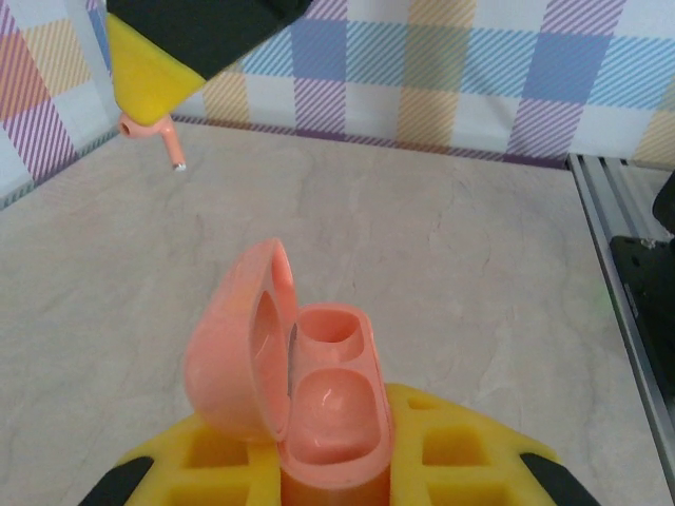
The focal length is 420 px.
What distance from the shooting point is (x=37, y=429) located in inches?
11.87

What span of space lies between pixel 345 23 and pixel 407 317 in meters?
0.457

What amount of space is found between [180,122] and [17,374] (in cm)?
50.2

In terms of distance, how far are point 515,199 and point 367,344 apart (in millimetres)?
500

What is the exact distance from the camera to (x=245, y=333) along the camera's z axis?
2.36 inches

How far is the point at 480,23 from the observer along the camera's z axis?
0.556 meters

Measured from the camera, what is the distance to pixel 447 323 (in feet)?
1.237

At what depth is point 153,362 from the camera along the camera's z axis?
0.346 m

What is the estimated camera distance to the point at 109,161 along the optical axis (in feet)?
2.012

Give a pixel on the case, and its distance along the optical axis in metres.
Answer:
[317,390], 0.083 metres

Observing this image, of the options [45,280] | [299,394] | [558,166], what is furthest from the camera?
[558,166]

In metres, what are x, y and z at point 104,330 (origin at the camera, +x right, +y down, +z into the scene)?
(-0.205, 0.069, 0.372)

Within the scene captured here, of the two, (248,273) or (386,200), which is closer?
(248,273)

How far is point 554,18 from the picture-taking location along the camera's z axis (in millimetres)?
531

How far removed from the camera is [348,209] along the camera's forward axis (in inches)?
20.31

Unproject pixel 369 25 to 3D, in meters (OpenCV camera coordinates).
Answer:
(0.055, -0.331, 0.596)

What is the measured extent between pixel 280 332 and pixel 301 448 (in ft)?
0.087

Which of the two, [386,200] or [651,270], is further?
[386,200]
